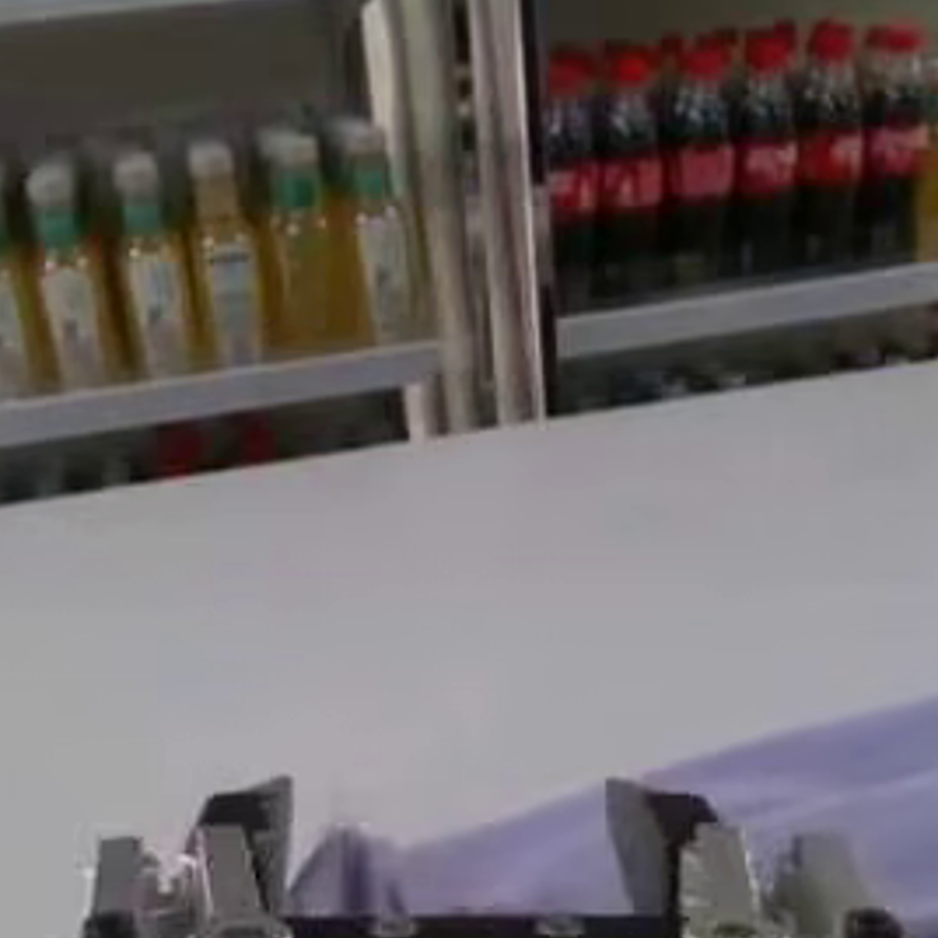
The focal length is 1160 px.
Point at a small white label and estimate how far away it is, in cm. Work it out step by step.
Pixel: (68, 288)
Edge pixels: (65, 272), (84, 386)
Size in the image = √((84 - 65)² + (386 - 272)²) = 116 px
Physical size ≈ 10.4 cm
Depth = focal length × physical size / size in the image = 1160 × 10.4 / 116 = 104.0 cm
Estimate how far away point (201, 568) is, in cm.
47.2
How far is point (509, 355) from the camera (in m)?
1.024
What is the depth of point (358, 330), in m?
1.116
